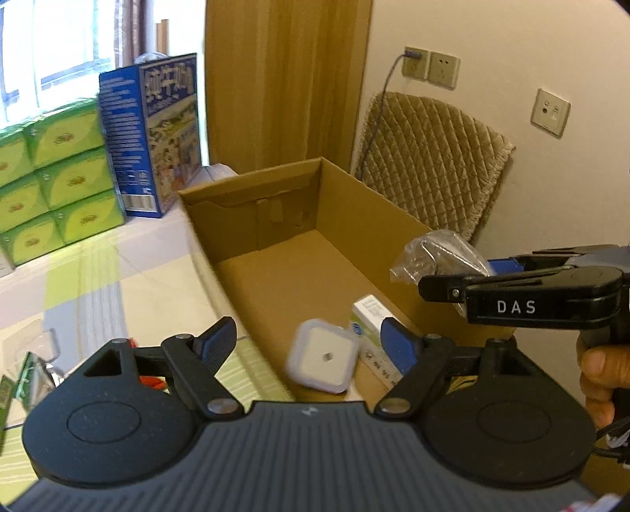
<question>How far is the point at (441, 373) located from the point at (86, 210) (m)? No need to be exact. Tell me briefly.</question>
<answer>0.55 m</answer>
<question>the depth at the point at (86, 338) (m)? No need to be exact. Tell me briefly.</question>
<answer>Depth: 0.29 m.</answer>
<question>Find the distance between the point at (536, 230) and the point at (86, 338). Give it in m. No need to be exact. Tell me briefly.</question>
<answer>Close to 0.89 m.</answer>
